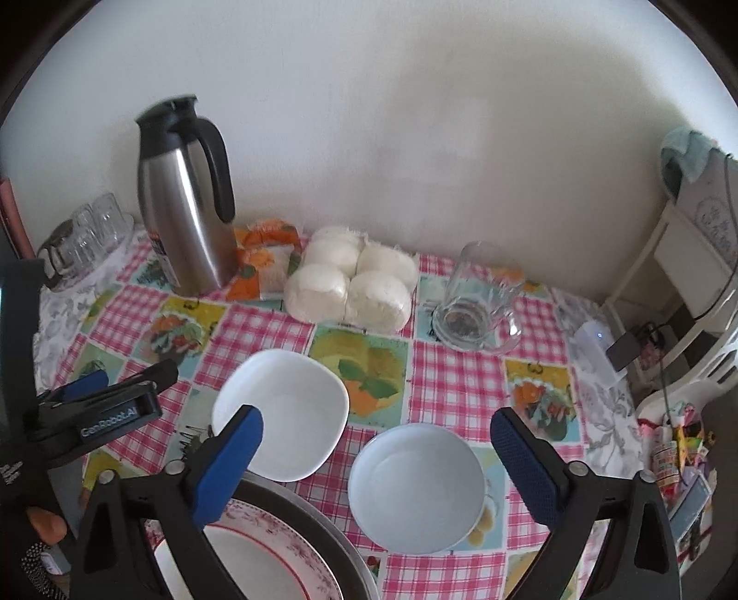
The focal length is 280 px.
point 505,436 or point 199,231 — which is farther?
point 199,231

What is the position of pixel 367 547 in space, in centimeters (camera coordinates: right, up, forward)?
(-0.6, -20.3, 20.0)

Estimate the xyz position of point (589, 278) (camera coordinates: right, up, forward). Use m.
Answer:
(0.460, 0.099, 0.472)

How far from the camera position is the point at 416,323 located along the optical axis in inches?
14.62

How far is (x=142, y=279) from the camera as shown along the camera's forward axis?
36.4 centimetres

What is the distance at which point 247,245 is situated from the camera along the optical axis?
380 mm

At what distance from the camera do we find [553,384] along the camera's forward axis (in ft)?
1.078

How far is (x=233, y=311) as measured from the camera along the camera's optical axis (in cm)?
34.7

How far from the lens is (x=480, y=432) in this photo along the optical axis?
281 millimetres

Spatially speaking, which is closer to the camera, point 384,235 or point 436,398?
point 436,398

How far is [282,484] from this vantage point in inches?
8.98

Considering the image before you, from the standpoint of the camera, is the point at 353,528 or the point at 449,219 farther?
the point at 449,219

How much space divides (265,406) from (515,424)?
249 mm

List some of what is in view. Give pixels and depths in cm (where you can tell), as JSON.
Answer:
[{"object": "round white bowl", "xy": [415, 484], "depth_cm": 22.0}, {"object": "glass mug", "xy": [475, 295]}]

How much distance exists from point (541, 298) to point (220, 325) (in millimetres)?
501

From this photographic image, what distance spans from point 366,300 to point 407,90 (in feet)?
1.000

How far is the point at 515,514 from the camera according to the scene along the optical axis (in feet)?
0.730

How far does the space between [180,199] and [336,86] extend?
0.263 metres
